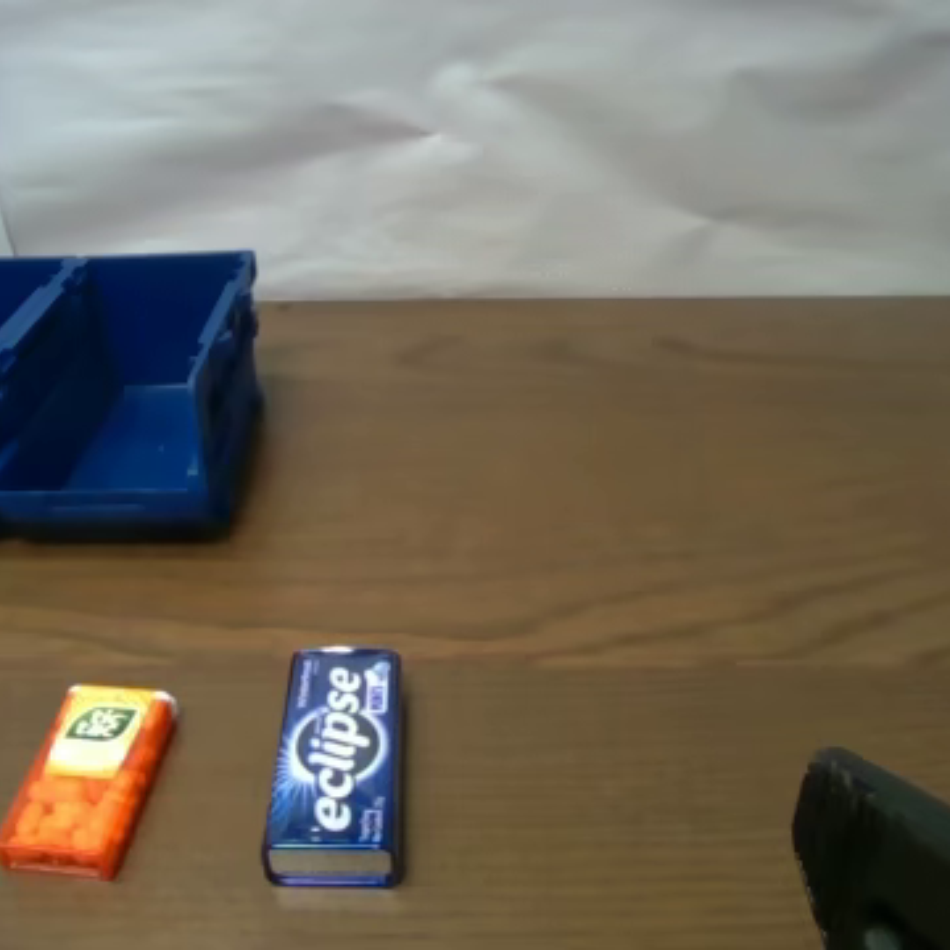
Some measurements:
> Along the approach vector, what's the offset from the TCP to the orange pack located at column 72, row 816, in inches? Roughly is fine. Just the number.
4
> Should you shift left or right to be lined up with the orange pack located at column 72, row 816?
left
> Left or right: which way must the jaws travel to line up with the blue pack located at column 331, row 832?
left
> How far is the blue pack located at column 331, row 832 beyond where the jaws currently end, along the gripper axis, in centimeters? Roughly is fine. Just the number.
10
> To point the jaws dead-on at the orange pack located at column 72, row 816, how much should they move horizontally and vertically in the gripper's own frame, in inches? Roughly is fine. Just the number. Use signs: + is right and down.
[-4, 6]
